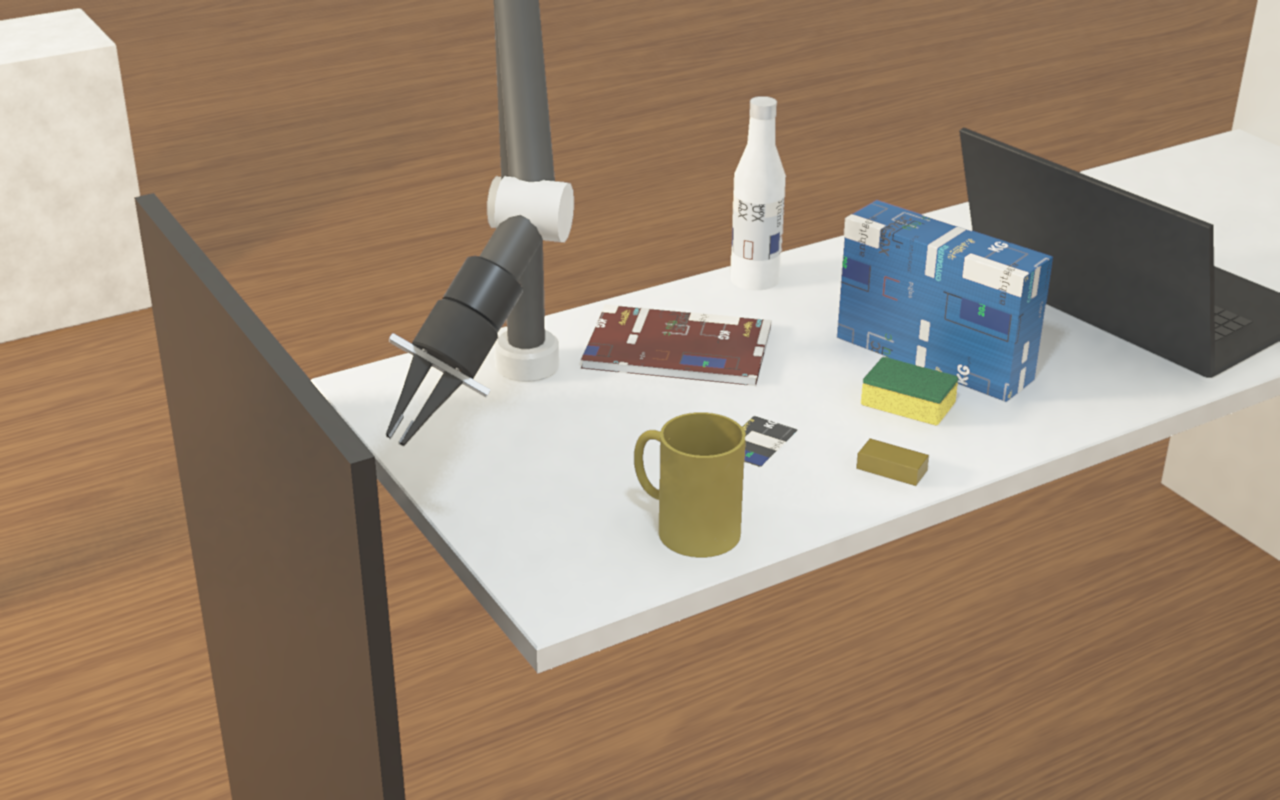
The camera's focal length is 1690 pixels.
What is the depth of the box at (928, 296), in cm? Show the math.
Real span ~ 23.2 cm
Opposite edges: (842, 269), (1041, 333)
Span in pixels = sqrt((1041 - 842)**2 + (333 - 269)**2) = 209 px
Distance = focal length * real span / span in pixels = 1690 * 23.2 / 209 = 187.6 cm
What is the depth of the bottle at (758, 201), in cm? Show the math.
Real span ~ 23.8 cm
Opposite edges: (755, 290), (763, 97)
Span in pixels = sqrt((763 - 755)**2 + (290 - 97)**2) = 193 px
Distance = focal length * real span / span in pixels = 1690 * 23.8 / 193 = 208.4 cm
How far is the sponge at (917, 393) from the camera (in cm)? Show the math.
Real span ~ 9.9 cm
Opposite edges: (863, 378), (954, 403)
Span in pixels = sqrt((954 - 863)**2 + (403 - 378)**2) = 94 px
Distance = focal length * real span / span in pixels = 1690 * 9.9 / 94 = 178.0 cm
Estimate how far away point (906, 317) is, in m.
1.87
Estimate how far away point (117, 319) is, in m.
3.31
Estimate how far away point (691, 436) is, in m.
1.60
